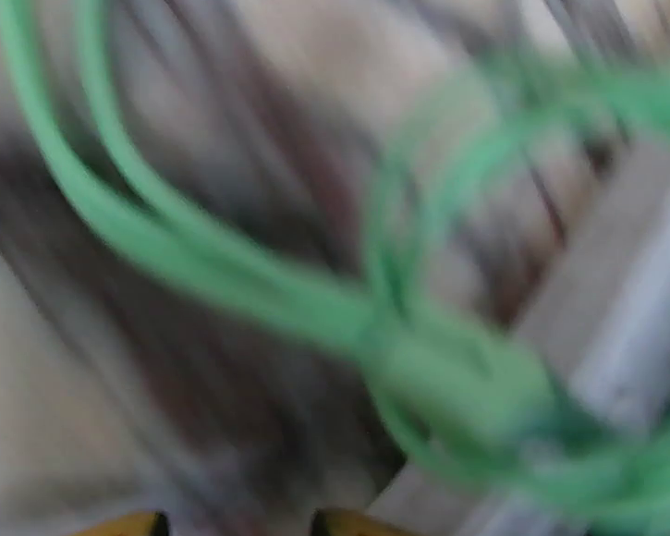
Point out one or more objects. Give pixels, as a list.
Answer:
- green cable [130, 165]

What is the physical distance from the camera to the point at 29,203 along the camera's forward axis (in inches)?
3.50

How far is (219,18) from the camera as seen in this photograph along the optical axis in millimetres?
100

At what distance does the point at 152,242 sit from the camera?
9.6 centimetres

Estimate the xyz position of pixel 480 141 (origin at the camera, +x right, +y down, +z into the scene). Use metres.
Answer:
(0.030, -0.025, 0.124)

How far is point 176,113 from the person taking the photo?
9.8cm

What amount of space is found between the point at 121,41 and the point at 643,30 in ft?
0.471

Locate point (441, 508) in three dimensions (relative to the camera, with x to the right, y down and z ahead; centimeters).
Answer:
(2.0, 4.3, 10.4)

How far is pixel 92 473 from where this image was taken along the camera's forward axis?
9.6cm

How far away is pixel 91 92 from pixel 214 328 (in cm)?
4.5

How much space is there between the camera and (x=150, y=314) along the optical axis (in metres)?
0.099

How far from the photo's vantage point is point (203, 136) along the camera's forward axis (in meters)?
0.100

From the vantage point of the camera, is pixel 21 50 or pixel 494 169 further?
pixel 494 169

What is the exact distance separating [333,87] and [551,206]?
0.196ft

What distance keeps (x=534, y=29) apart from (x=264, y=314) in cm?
9.1

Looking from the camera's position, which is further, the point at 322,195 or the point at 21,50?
the point at 322,195

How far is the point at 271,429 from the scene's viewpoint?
0.110 meters
